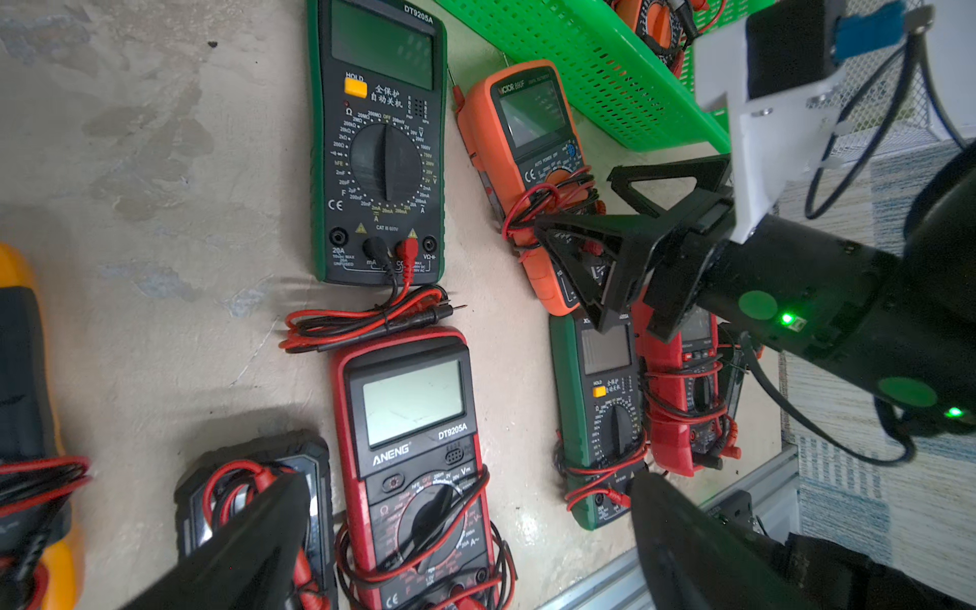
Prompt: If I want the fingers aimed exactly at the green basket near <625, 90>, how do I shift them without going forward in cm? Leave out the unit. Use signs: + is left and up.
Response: (-12, 10)

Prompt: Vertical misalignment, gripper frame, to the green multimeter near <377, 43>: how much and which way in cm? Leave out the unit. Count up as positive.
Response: 12

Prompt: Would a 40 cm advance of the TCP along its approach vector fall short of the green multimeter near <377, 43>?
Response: no

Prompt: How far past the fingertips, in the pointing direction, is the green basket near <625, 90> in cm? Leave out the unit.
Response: 25

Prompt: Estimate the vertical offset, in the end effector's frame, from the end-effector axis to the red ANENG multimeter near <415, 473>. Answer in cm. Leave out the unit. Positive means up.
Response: -9

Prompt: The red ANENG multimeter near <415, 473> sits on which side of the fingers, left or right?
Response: left

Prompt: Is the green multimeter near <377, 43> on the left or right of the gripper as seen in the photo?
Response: left

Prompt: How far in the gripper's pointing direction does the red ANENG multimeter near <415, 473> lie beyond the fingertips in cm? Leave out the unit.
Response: 7

